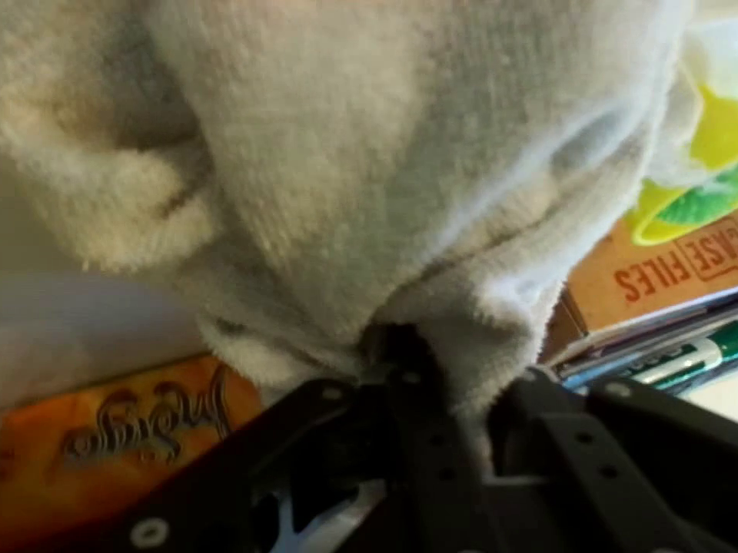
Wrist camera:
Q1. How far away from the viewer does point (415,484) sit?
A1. 87mm

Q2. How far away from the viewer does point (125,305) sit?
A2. 194mm

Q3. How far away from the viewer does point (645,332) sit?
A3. 303mm

